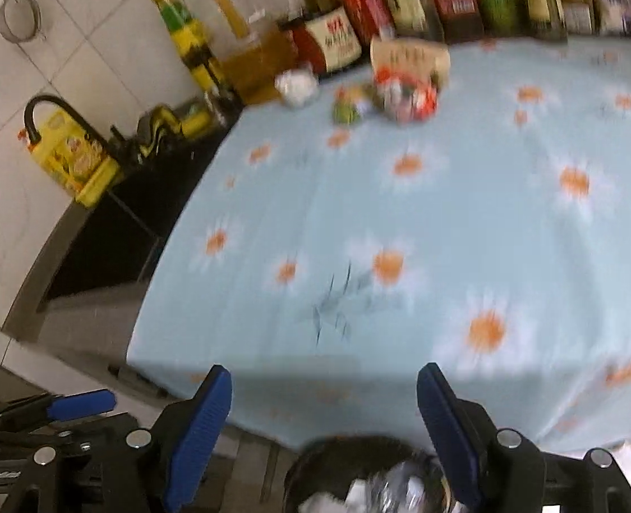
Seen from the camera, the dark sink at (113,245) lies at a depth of 68.5 cm.
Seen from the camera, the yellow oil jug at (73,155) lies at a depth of 61.0 cm.
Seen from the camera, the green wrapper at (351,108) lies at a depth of 33.0 cm.
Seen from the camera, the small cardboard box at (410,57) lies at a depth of 29.4 cm.
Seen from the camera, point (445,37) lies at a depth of 41.1 cm.
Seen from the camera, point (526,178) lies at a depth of 20.7 cm.
